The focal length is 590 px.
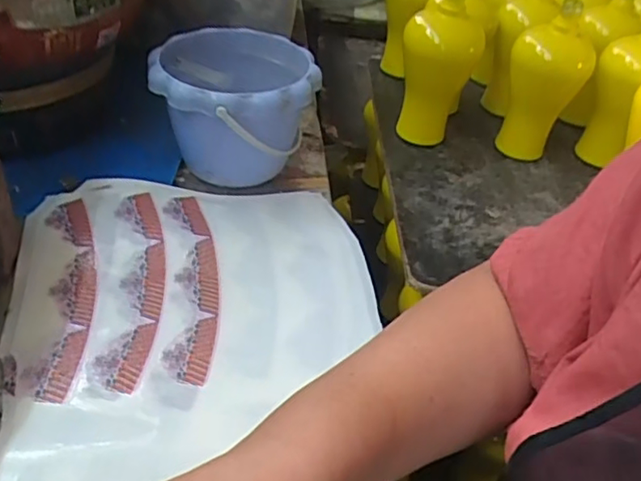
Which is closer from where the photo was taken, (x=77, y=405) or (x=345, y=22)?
(x=77, y=405)

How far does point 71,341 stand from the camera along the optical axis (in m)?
0.425

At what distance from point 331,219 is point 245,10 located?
1.105ft

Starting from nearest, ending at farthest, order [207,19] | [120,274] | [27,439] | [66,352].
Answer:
[27,439]
[66,352]
[120,274]
[207,19]

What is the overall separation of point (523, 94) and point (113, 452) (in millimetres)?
703

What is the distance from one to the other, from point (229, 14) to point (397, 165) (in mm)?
292

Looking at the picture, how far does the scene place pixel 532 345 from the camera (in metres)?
0.318

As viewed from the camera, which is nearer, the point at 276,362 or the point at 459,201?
the point at 276,362

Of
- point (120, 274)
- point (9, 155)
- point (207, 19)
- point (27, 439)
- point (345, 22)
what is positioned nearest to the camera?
point (27, 439)

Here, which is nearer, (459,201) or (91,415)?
(91,415)

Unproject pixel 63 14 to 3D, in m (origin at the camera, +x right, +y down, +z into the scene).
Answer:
(-0.202, -0.177, 0.466)

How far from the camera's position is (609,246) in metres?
0.257

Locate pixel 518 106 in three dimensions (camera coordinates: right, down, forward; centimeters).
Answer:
(28.0, -19.0, 84.0)

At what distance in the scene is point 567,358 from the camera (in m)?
0.293

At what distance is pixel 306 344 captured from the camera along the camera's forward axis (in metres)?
0.442

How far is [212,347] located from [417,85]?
1.716ft

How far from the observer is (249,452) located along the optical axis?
9.13 inches

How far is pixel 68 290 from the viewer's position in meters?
0.463

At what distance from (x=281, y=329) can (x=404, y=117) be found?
1.717 feet

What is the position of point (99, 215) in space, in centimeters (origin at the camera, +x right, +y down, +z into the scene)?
(-19.2, -2.2, 51.7)

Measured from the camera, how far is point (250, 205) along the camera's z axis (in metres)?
0.570

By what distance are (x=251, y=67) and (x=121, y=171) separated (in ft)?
0.558

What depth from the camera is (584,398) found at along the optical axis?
10.00 inches
